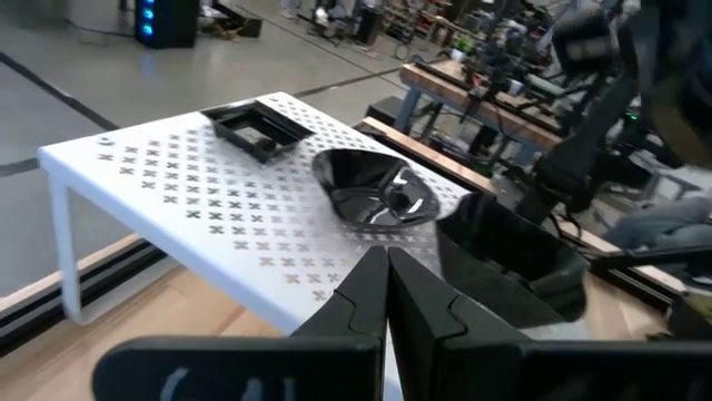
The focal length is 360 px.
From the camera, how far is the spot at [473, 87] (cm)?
167.3
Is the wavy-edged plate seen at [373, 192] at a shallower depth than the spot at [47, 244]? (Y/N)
Y
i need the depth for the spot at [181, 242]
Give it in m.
0.186
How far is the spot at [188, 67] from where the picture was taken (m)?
2.948
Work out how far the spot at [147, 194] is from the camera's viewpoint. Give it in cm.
19.9
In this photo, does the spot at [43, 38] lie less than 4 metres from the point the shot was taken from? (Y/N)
Y
